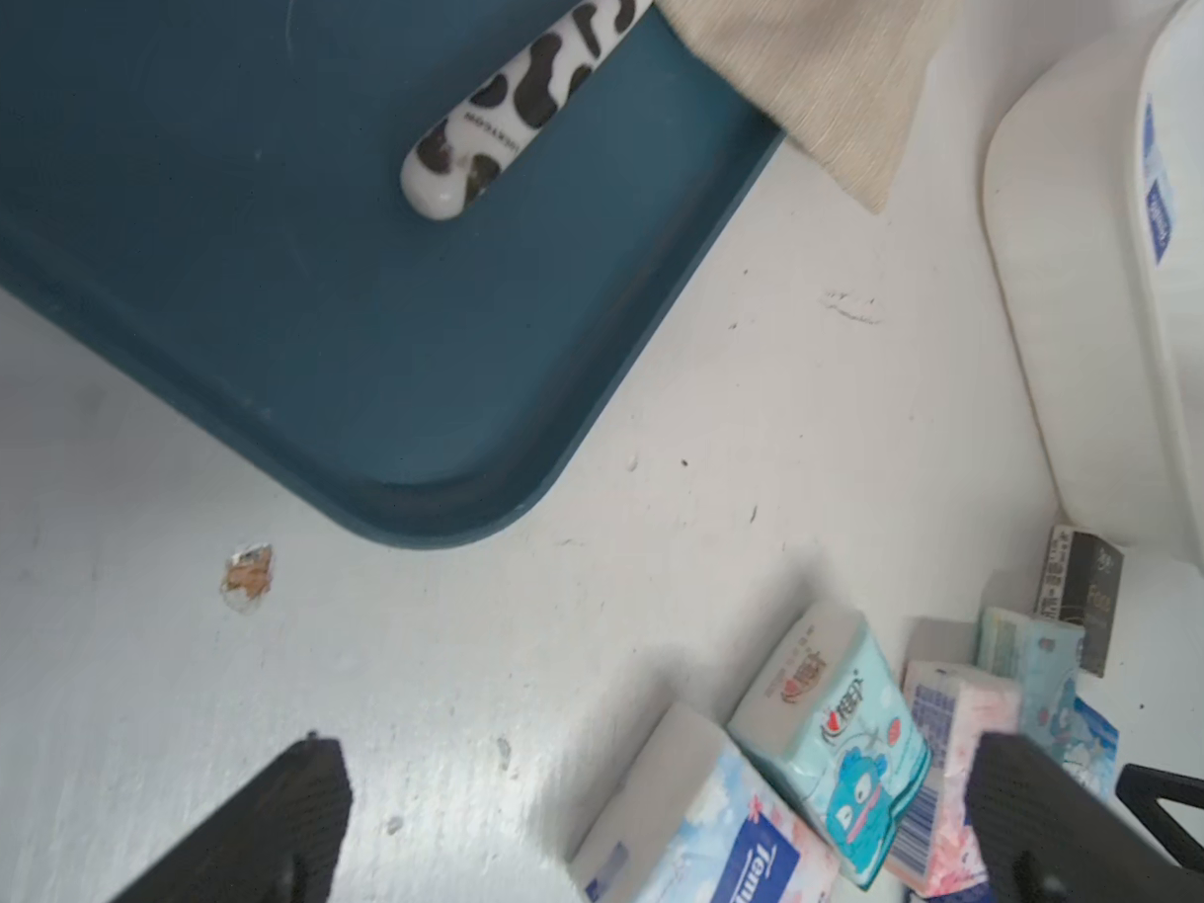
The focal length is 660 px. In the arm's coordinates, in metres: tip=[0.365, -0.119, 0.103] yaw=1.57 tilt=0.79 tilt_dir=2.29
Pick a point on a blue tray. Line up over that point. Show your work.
Blue tray: at (131, 70)
Going straight down, the gripper lands at: (412, 596)
Offset right in the picture ≈ -0.056 m
Offset up in the picture ≈ 0.103 m
Picture right, in the arm's axes = (cos(yaw), sin(yaw)) = (cos(1.57), sin(1.57)) = (0.001, 1.000)
Picture up, in the arm's axes = (-sin(yaw), cos(yaw)) = (-1.000, 0.001)
Move = offset right · picture right + offset up · picture up = -0.056 · (0.001, 1.000) + 0.103 · (-1.000, 0.001) = (-0.103, -0.056) m
Goal = tip + move = (0.365, -0.119) + (-0.103, -0.056) = (0.262, -0.175) m
Length of the move = √((-0.103)² + (-0.056)²) = 0.117 m
Already lined up (within 0.02 m)? 0.117 ≥ 0.02, so no
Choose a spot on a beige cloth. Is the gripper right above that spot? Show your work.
Beige cloth: at (810, 0)
Going straight down, the gripper lands at: (412, 596)
Offset right in the picture ≈ 0.112 m
Offset up in the picture ≈ 0.157 m
Picture right, in the arm's axes = (cos(yaw), sin(yaw)) = (cos(1.57), sin(1.57)) = (0.001, 1.000)
Picture up, in the arm's axes = (-sin(yaw), cos(yaw)) = (-1.000, 0.001)
Move = offset right · picture right + offset up · picture up = 0.112 · (0.001, 1.000) + 0.157 · (-1.000, 0.001) = (-0.157, 0.112) m
Goal = tip + move = (0.365, -0.119) + (-0.157, 0.112) = (0.208, -0.007) m
Length of the move = √((-0.157)² + 0.112²) = 0.193 m
Lined up (within 0.02 m)? 0.193 ≥ 0.02, so no
